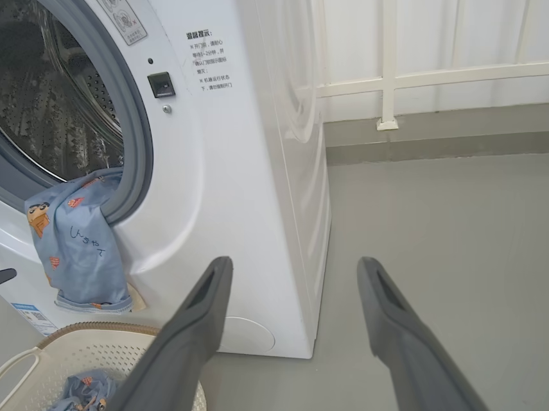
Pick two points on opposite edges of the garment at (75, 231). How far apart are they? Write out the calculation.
Physical span ≈ 18.1 cm
Endpoints: (72, 180), (82, 311)
Span in the image = √((82 − 72)² + (311 − 180)²) = 131 px
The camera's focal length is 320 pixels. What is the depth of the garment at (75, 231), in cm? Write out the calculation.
Distance = focal length × physical span ÷ span in the image = 320 × 18.1 ÷ 131 = 44.2 cm
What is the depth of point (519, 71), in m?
0.886
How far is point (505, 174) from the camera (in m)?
0.860
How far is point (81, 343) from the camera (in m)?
0.506
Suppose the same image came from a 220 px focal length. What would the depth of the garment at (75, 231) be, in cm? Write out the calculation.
Distance = focal length × physical span ÷ span in the image = 220 × 18.1 ÷ 131 = 30.4 cm
